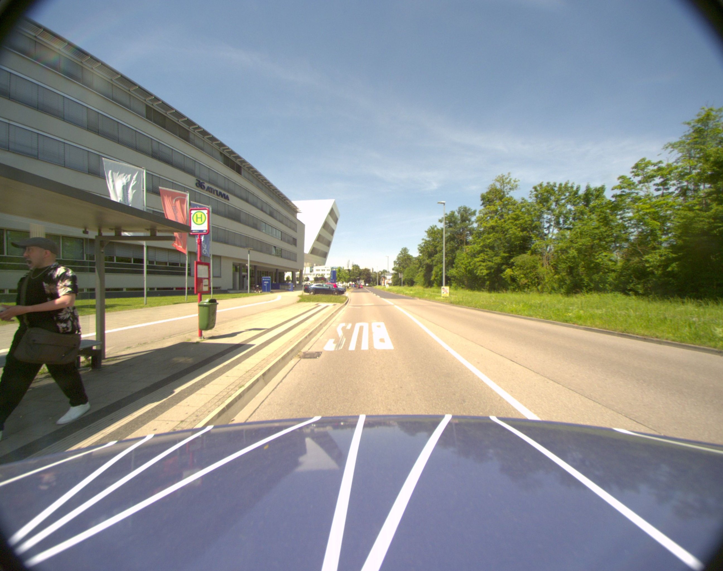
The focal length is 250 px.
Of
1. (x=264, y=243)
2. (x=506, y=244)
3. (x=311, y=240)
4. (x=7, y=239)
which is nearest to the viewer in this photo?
(x=7, y=239)

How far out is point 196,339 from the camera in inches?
233

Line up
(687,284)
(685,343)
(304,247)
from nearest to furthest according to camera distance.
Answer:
(685,343)
(687,284)
(304,247)

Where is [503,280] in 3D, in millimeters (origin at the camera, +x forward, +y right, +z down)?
(32609, 17998, -954)

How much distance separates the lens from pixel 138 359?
495 centimetres

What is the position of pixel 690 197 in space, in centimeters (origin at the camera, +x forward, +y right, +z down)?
(1587, 2049, -566)

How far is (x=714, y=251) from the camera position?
42.0ft

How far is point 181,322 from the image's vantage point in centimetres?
927

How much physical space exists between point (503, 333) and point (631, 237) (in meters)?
25.4

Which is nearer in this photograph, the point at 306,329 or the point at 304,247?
the point at 306,329

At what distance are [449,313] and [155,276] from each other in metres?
26.5

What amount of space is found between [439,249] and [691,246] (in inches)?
1939

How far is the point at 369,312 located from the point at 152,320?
9.67m

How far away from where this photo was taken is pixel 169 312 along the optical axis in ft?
37.9

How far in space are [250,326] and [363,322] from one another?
4323 millimetres

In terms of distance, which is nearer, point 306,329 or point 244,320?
point 306,329

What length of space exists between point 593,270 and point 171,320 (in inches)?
1131

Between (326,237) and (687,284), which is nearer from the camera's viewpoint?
(687,284)

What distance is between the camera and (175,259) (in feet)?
84.9

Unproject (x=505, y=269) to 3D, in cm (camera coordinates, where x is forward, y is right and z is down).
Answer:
(3246, 1822, -244)

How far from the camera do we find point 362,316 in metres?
12.7

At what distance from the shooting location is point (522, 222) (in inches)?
1104

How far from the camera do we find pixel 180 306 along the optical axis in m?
14.2
